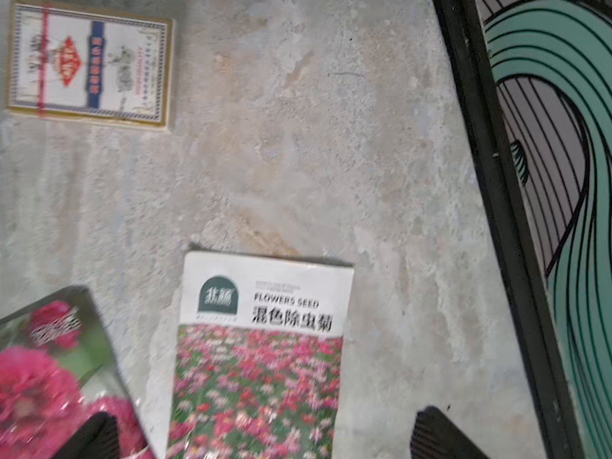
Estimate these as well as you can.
Which way and how far, horizontally and vertically, to line the fingers up with the red-and-white card box at 91,63? Give it in centimeters. A rough figure will do. Use signs: + is right and up.
-10, 6

Tool tip moves 8 centimetres along its heading. Still short of the red-pink field packet at 256,393 afterwards? Reply YES or NO.
YES

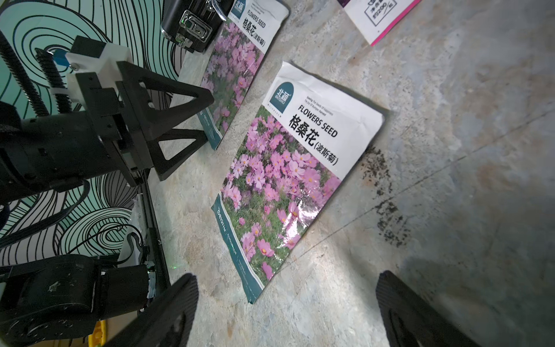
Tool tip moves 4 centimetres along its heading. Still short of the purple-pink packet at 285,180 afterwards? Reply YES or NO.
YES

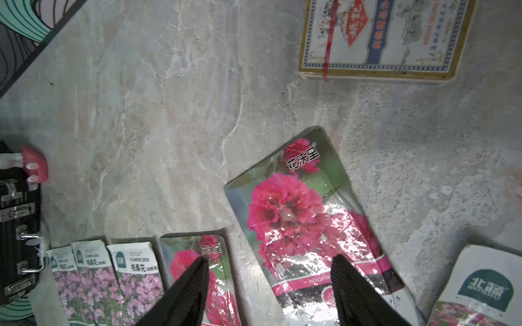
Tool tip moves 3 centimetres along its heading. Still short of the card box at 381,36 afterwards? Reply YES or NO.
YES

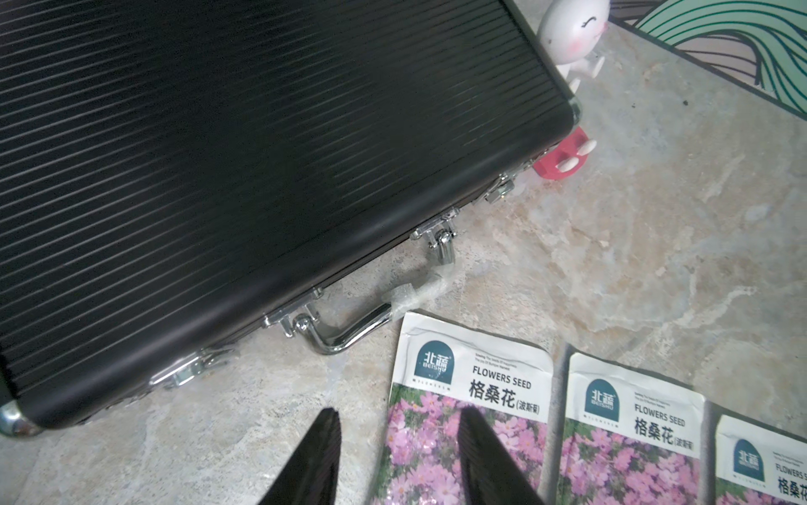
Tool tip moves 3 centimetres along its heading. Still short of the black case at 219,153 afterwards? Reply YES or NO.
YES

